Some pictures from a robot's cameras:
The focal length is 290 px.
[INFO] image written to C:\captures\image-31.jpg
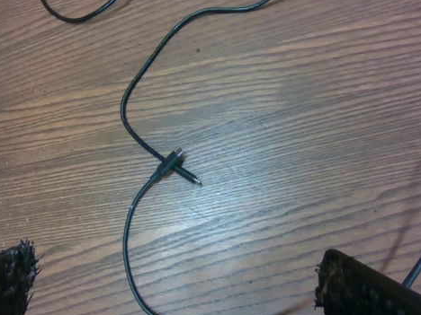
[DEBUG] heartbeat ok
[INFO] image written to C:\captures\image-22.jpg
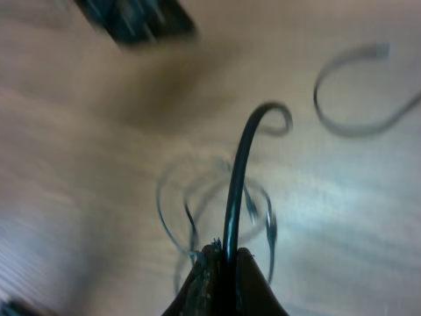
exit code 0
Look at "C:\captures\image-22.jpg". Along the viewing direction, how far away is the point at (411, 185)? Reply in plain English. From the lens, the point at (411, 185) is about 36.8 centimetres away.
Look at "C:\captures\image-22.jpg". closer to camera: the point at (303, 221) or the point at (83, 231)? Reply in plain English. Measured from the camera, the closer of the point at (303, 221) and the point at (83, 231) is the point at (303, 221).
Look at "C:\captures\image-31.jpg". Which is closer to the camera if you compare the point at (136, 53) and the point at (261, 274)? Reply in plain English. Between the point at (136, 53) and the point at (261, 274), the lens is nearest to the point at (261, 274).
